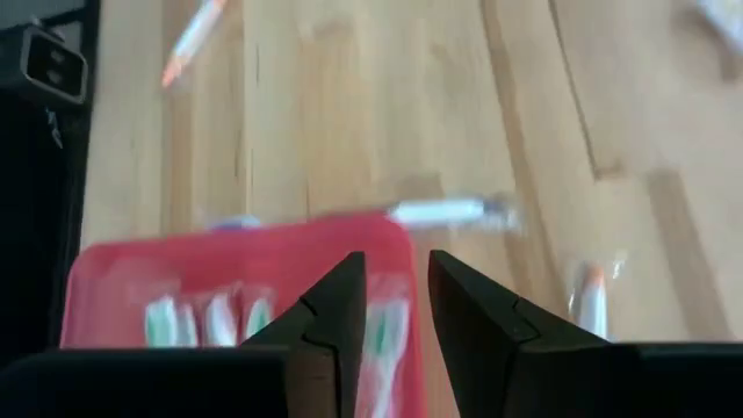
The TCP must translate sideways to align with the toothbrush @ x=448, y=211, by 4 cm right.
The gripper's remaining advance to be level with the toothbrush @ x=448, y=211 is 11 cm.
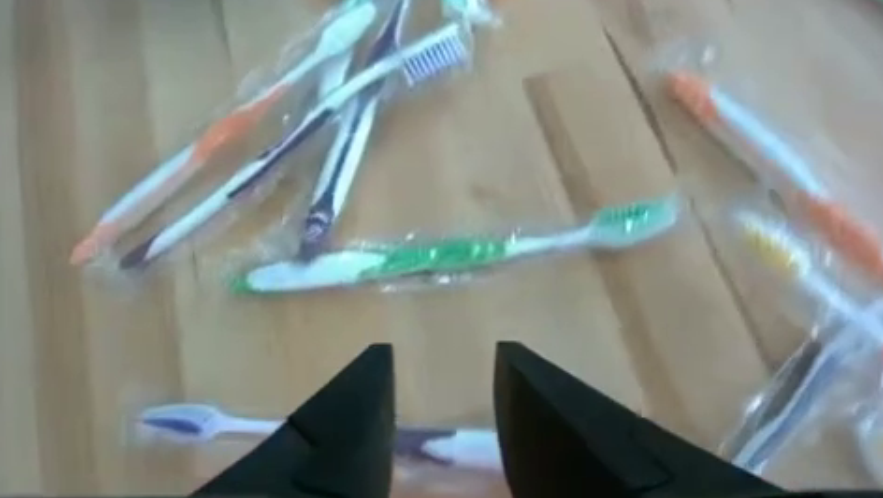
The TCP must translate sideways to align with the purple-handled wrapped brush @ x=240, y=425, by 7 cm left.
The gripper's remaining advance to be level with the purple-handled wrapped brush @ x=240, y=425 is 11 cm.
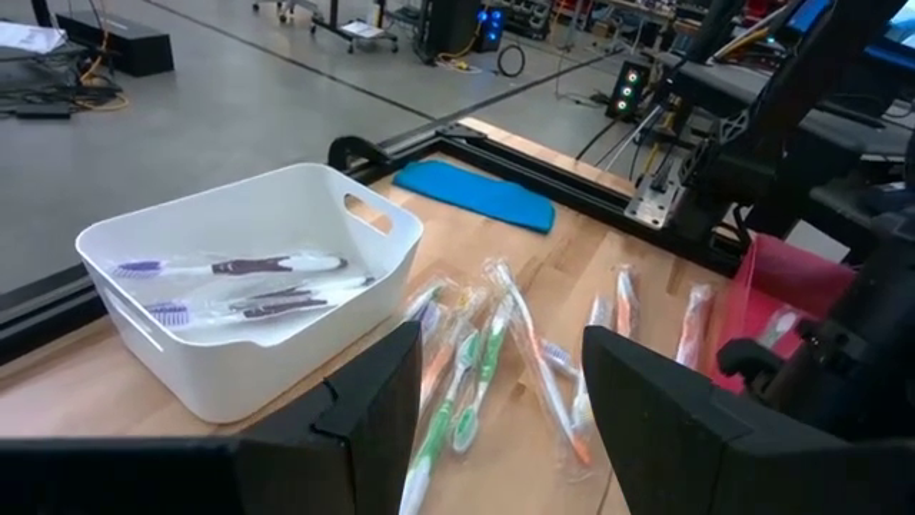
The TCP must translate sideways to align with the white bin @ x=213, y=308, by 19 cm left.
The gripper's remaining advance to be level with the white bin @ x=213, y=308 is 20 cm.
